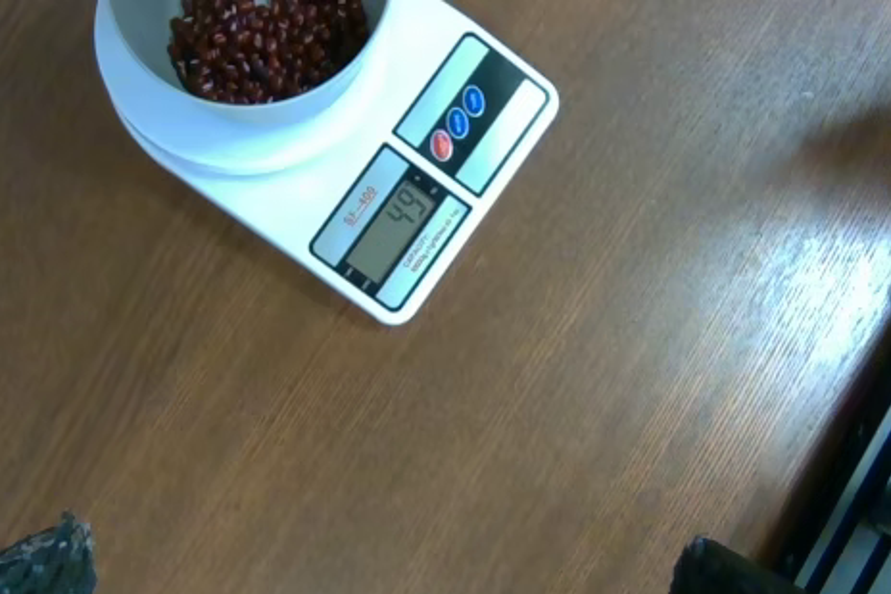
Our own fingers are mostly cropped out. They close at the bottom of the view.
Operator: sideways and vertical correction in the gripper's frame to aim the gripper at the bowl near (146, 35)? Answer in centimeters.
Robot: Left by 11.0 cm; up by 7.6 cm.
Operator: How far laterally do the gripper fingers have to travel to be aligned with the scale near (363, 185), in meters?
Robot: Left by 0.015 m.
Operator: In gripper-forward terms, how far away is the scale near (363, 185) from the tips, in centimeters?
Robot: Approx. 24.6 cm.
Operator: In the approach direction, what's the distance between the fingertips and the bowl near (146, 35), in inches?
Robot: Approx. 9.4 in.
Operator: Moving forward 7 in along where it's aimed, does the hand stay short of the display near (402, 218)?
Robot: Yes.
